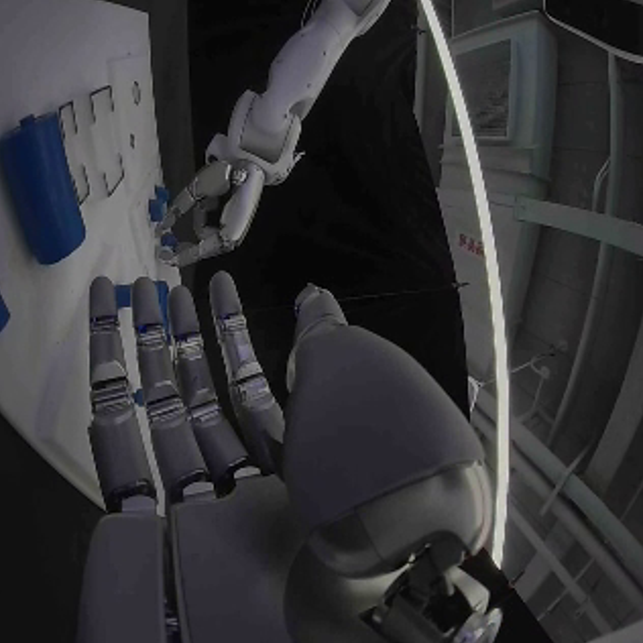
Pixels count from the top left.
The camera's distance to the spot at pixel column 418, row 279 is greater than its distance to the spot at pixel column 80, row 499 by 90 centimetres.
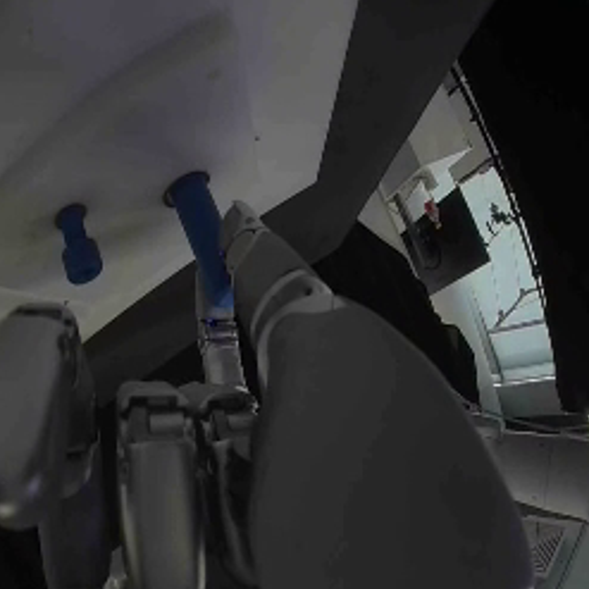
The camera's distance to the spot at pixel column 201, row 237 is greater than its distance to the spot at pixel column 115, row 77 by 5 centimetres.
